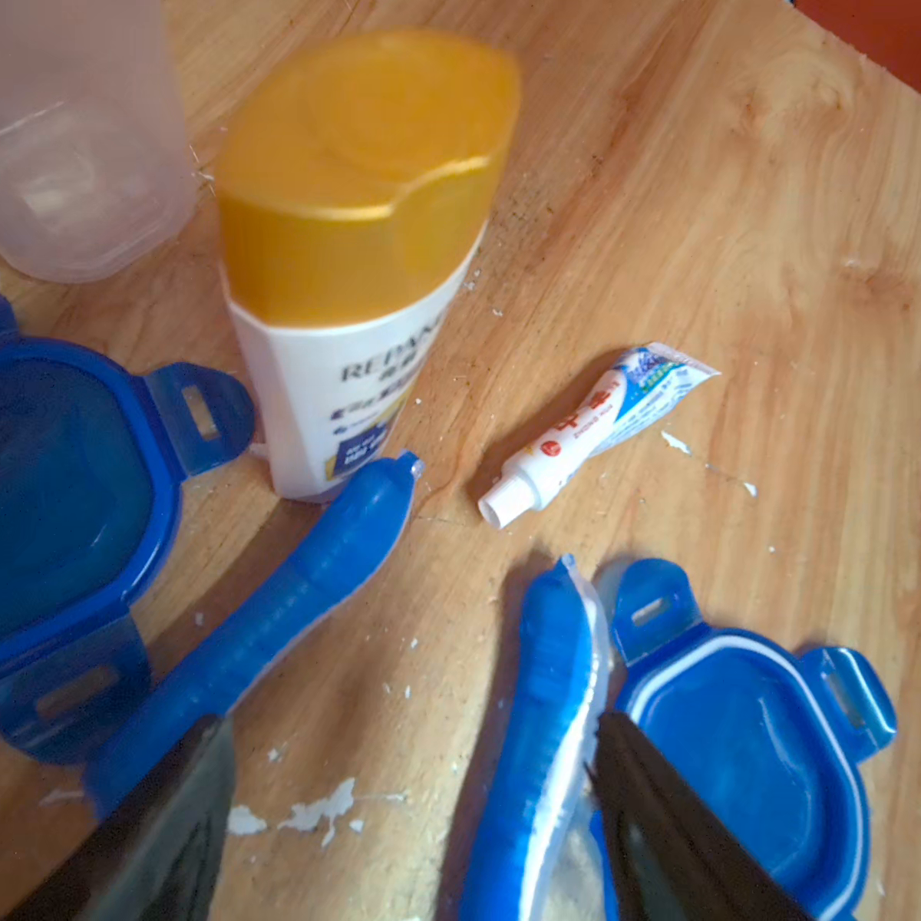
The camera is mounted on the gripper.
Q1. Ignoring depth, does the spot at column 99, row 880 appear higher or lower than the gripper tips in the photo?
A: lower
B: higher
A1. A

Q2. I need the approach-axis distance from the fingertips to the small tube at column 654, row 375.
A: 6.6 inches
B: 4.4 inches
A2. B

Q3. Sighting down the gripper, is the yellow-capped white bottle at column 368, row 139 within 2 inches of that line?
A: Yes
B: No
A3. B

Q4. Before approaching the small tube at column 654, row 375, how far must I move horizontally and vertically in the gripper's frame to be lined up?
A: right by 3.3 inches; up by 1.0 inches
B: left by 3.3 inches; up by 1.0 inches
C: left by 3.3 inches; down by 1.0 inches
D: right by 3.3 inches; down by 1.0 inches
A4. A

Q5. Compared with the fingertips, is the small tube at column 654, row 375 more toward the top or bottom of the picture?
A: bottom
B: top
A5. B

